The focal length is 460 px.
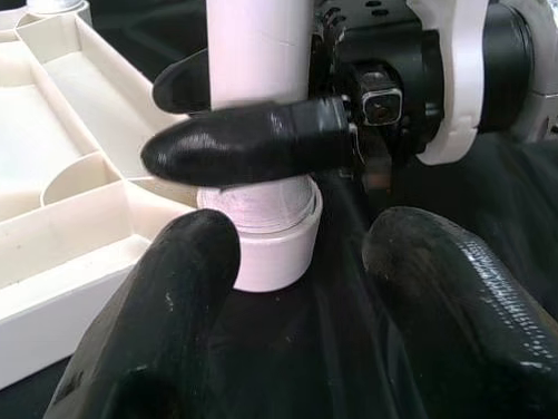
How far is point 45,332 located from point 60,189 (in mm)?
64

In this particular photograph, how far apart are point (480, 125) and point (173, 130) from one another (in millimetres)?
106

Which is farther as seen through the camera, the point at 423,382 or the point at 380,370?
the point at 380,370

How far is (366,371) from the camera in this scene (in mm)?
166

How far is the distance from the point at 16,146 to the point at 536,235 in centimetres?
27.4

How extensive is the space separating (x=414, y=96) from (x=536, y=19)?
1.95 inches

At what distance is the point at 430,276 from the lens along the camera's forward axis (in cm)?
7.4

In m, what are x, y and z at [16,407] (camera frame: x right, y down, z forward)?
(-0.089, 0.067, 0.151)

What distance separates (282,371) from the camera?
0.17m

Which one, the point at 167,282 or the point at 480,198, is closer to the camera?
the point at 167,282

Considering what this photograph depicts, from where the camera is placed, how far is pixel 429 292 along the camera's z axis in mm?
74

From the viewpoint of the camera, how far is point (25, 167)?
217 millimetres

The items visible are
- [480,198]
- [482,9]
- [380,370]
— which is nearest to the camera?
[482,9]

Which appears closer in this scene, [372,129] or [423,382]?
[423,382]

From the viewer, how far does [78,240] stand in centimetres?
17.0

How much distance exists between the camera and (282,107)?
0.446 feet

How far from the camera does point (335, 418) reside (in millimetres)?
152

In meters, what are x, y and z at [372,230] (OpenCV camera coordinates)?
(0.019, 0.004, 0.095)

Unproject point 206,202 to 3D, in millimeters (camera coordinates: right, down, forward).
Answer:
(-28, -3, 173)

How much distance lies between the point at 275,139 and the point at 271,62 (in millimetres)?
27

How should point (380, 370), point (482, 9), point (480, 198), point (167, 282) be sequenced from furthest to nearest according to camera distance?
point (480, 198), point (380, 370), point (482, 9), point (167, 282)

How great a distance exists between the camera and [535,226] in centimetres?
24.0
